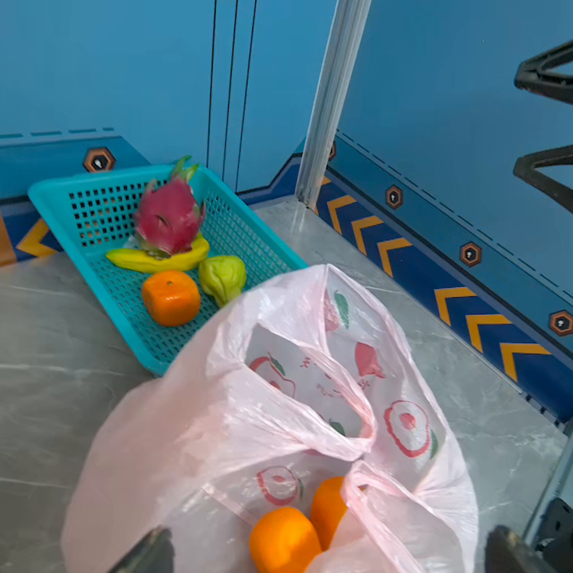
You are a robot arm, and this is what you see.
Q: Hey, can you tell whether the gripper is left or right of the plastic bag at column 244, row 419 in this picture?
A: Right.
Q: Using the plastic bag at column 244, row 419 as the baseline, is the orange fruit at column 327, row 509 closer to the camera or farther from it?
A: Farther.
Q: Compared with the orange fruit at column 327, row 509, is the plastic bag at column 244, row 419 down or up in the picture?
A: Up.
